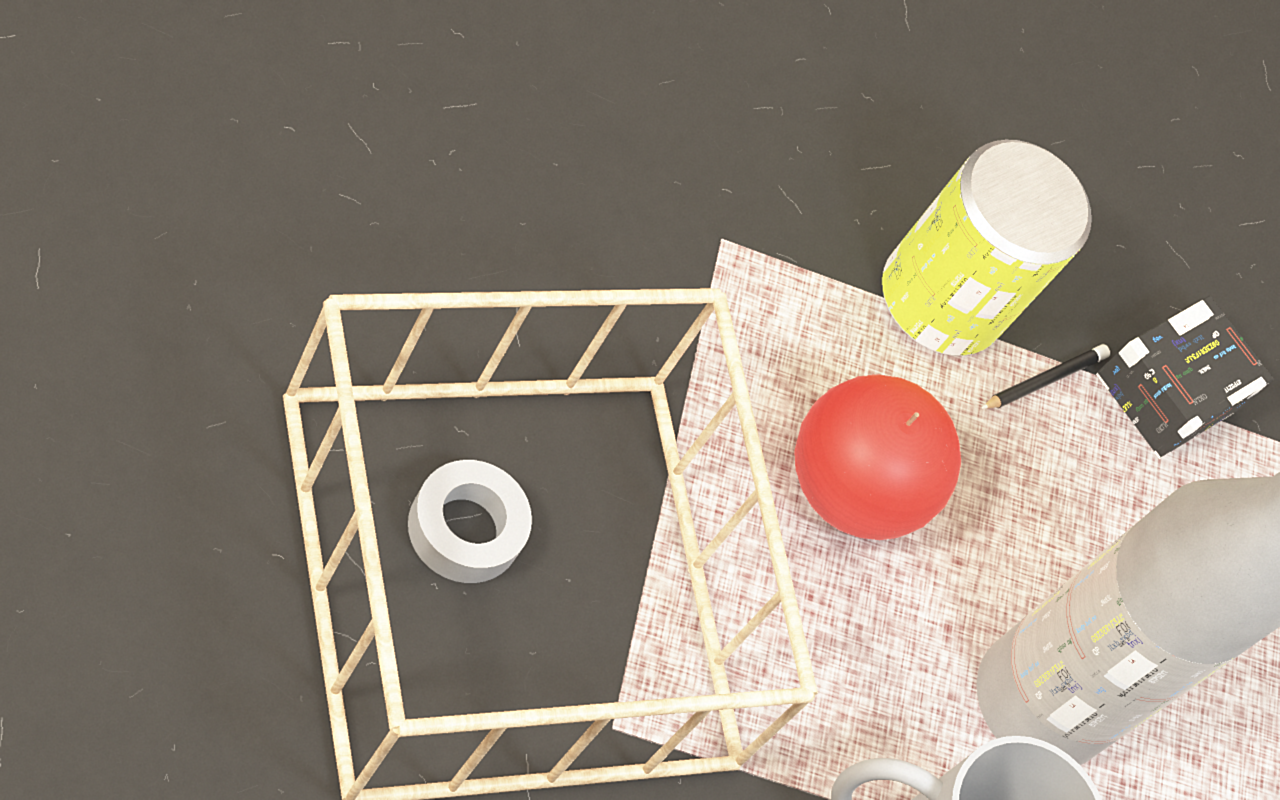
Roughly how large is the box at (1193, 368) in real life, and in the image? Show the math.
True size: about 7.7 cm
Edge pixels: (1128, 417), (1239, 334)
Size in pixels = sqrt((1239 - 1128)^2 + (417 - 334)^2) = 139 px
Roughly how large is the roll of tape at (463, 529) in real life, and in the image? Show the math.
True size: about 6.0 cm
Edge pixels: (436, 571), (502, 471)
Size in pixels = sqrt((502 - 436)^2 + (571 - 471)^2) = 120 px
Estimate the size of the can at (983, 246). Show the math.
True size: about 12.5 cm
Edge pixels: (905, 331), (1062, 162)
Size in pixels = sqrt((1062 - 905)^2 + (331 - 162)^2) = 231 px
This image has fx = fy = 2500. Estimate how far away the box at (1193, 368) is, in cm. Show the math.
Depth = focal length * true size / size in pixels = 2500 * 7.7 / 139 = 138.5 cm
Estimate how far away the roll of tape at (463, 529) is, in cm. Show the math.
Depth = focal length * true size / size in pixels = 2500 * 6.0 / 120 = 125.0 cm
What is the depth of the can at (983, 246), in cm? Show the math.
Depth = focal length * true size / size in pixels = 2500 * 12.5 / 231 = 135.3 cm
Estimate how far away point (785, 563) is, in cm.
114.4
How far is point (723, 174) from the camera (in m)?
1.366
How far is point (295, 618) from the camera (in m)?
1.169
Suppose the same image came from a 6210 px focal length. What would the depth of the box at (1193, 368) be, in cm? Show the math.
Depth = focal length * true size / size in pixels = 6210 * 7.7 / 139 = 344.0 cm
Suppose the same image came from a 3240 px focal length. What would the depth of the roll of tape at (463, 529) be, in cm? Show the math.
Depth = focal length * true size / size in pixels = 3240 * 6.0 / 120 = 162.0 cm
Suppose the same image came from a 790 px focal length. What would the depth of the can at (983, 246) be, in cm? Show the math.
Depth = focal length * true size / size in pixels = 790 * 12.5 / 231 = 42.7 cm
